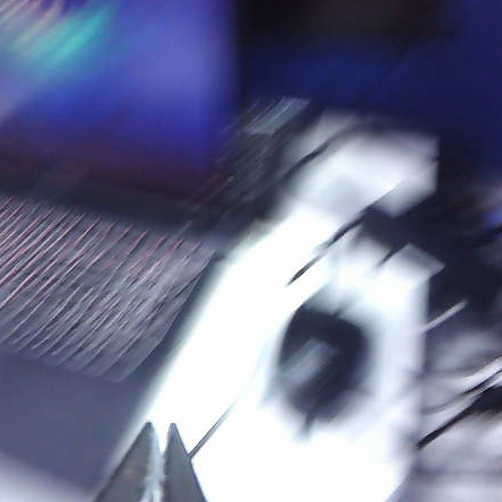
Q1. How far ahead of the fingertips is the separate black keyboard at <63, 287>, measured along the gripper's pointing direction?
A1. About 267 mm

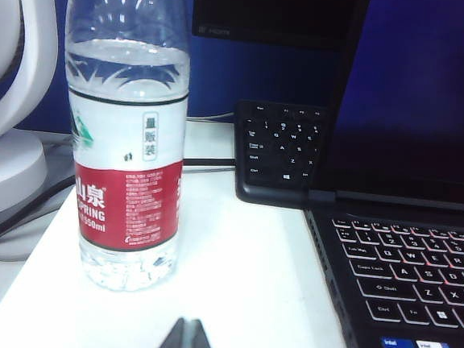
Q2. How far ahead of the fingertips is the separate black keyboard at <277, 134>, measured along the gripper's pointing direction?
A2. About 310 mm

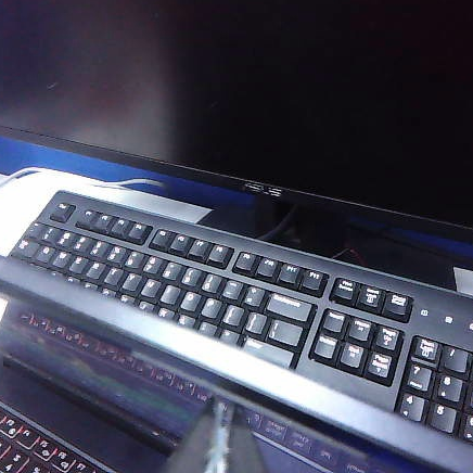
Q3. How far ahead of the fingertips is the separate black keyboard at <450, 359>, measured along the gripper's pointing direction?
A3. About 166 mm

